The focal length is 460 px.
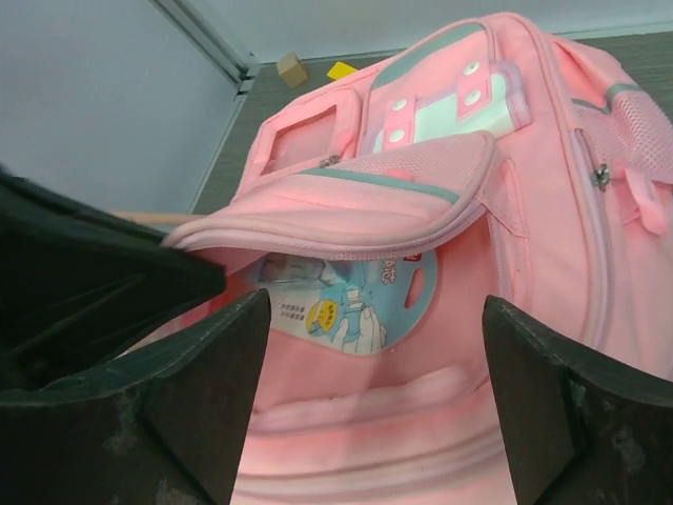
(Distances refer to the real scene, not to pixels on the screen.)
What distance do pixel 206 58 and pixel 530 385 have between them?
761 mm

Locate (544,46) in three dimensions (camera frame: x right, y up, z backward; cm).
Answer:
(13.9, 13.7, -29.0)

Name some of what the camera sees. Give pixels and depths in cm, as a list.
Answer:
- blue-and-white printed packet [349, 299]: 24.9 cm

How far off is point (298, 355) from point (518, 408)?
16.0cm

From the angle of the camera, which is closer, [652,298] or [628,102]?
[652,298]

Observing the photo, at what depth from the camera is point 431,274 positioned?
0.742 feet

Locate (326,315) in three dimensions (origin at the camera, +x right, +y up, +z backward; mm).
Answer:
(-5, -35, -253)

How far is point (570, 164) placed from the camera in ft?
0.74

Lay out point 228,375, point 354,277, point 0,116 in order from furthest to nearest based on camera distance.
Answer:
point 0,116
point 354,277
point 228,375

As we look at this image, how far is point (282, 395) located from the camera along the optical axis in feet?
0.80

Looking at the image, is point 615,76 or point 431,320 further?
point 615,76

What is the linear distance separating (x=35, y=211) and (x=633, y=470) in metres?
0.17

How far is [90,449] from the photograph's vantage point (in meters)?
0.06

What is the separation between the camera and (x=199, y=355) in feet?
0.32

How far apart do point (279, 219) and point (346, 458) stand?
11.3 centimetres

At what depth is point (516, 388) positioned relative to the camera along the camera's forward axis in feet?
0.36

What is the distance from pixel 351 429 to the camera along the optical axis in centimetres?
20.9

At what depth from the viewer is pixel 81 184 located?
0.62 m
